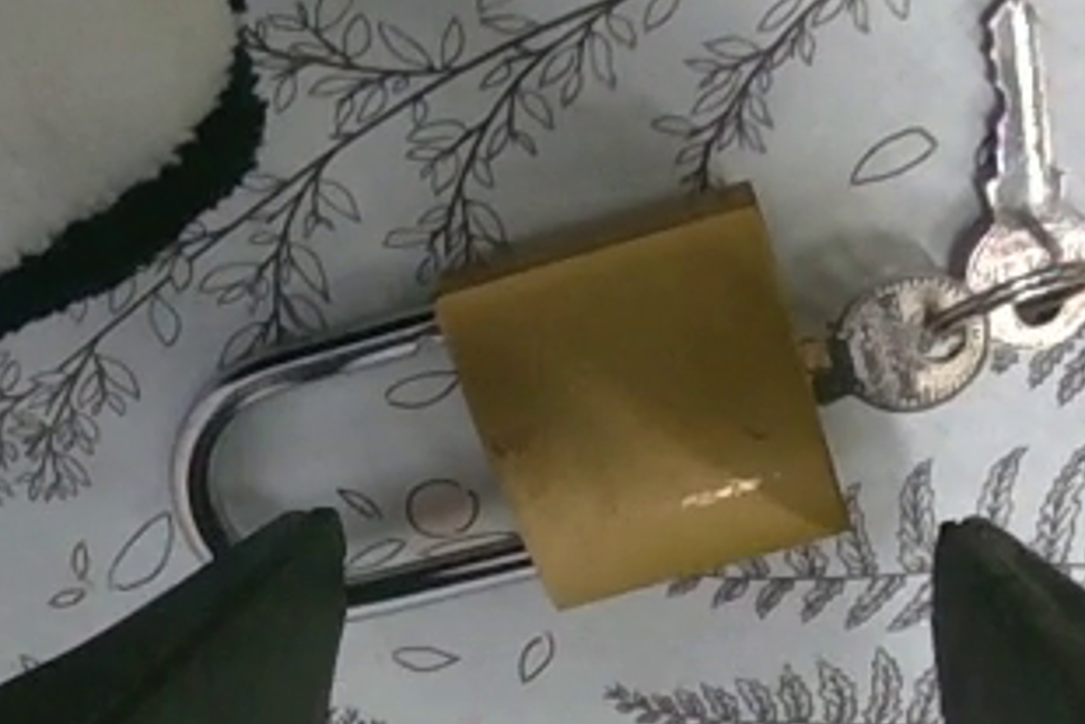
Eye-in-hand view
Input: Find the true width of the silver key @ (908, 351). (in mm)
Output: 16 millimeters.
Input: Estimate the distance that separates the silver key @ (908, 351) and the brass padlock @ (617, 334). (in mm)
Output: 31 millimeters.
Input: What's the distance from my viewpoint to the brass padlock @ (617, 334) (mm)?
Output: 140 millimeters.
